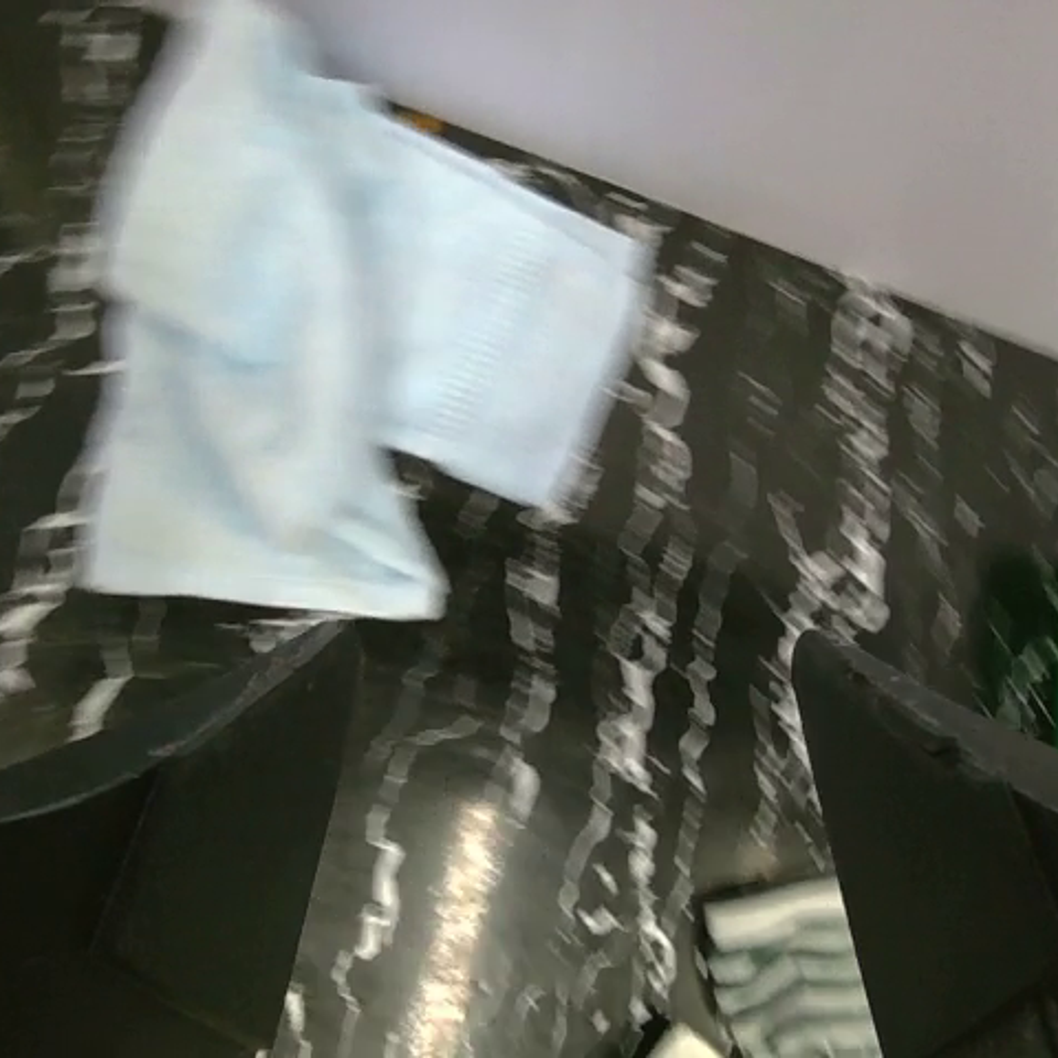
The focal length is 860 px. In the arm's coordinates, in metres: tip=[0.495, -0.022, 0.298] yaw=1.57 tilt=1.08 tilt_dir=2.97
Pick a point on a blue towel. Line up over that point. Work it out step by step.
Blue towel: pixel (336, 292)
Where the gripper would land: (393, 679)
Offset right in the image: about -0.042 m
Offset up in the image: about 0.158 m
Image right, in the arm's axes = (cos(yaw), sin(yaw)) = (cos(1.57), sin(1.57)) = (0.001, 1.000)
Image up, in the arm's axes = (-sin(yaw), cos(yaw)) = (-1.000, 0.001)
Move = offset right * image right + offset up * image up = -0.042 * (0.001, 1.000) + 0.158 * (-1.000, 0.001) = (-0.158, -0.042) m
New position = tip + move = (0.495, -0.022) + (-0.158, -0.042) = (0.337, -0.064) m
Length of the move = sqrt((-0.158)^2 + (-0.042)^2) = 0.163 m
Already lined up (within 0.02 m)? 0.163 >= 0.02, so no
